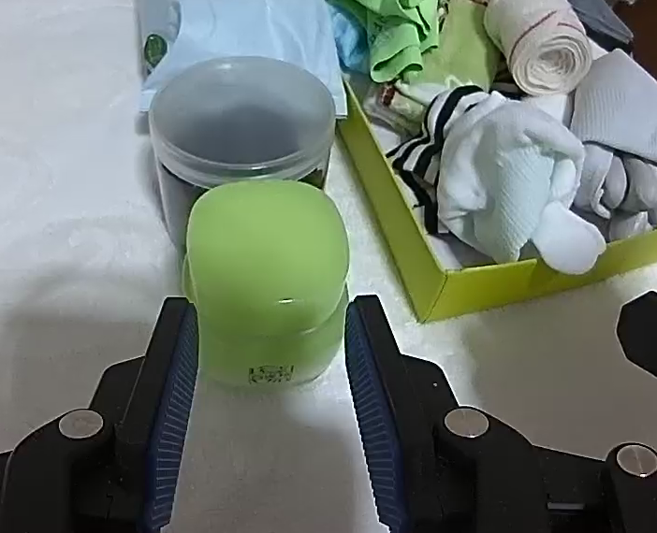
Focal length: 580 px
[request] If I drew a straight line from the green jar located at 266,289 to the point at 243,437, how long would it be? No need to be exact.
[reply] 61 mm
[request] Need depth of the point at 233,277 from the camera. No need to be exact.
[reply] 158 mm
[request] Of the point at 230,324 and the point at 380,331, which lies nearer to the camera?
[reply] the point at 380,331
[request] How far is the green jar located at 266,289 from me, looking through this camera? No need to be exact.
[reply] 157 mm
[request] What's the depth of the point at 81,157 in this frame? No need to be exact.
[reply] 257 mm
